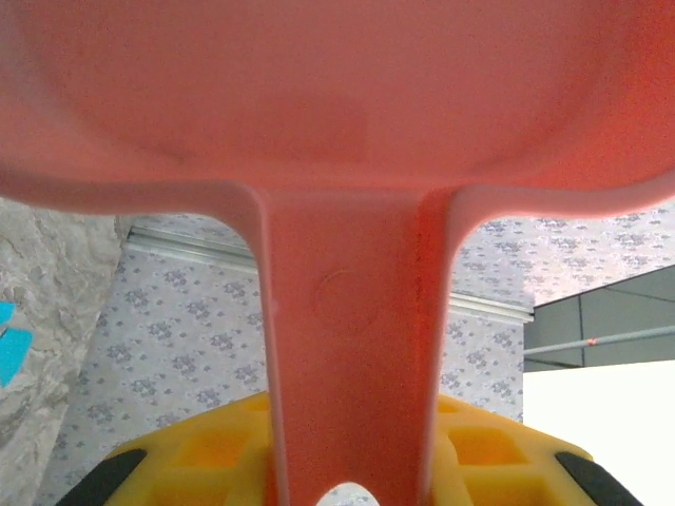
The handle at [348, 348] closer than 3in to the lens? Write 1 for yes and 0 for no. 1
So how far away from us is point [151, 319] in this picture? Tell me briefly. Close to 33.9in.
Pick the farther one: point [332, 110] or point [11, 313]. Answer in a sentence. Point [11, 313] sits farther back.
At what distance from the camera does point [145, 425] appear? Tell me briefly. About 31.3in.
